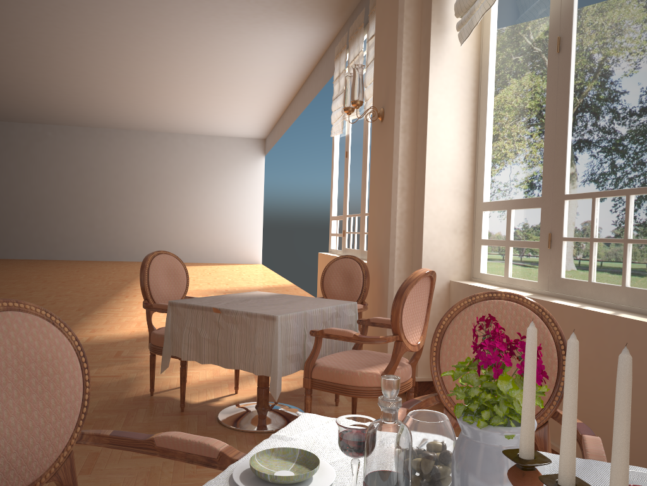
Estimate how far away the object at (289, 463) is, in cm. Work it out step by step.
Edges: (249, 464), (319, 464)
True span ~ 11.6 cm
Span in the image = 319 - 249 = 70 px
Focal length ~ 560 px
Depth = focal length * true span / span in the image = 560 * 11.6 / 70 = 92.8 cm
